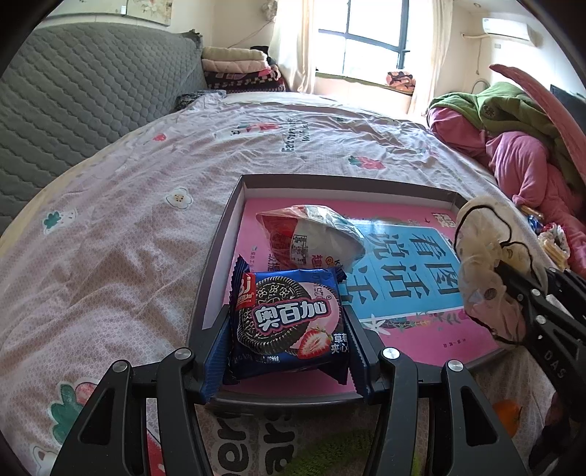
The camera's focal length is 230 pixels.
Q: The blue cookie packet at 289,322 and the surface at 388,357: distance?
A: roughly 1.8 in
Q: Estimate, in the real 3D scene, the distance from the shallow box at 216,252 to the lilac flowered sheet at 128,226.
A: roughly 5.1 in
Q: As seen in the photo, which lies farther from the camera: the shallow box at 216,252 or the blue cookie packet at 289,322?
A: The shallow box, I'd say.
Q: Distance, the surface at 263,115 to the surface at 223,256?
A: Just about 22.8 in.
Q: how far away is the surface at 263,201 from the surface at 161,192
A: Somewhere around 5.3 in.
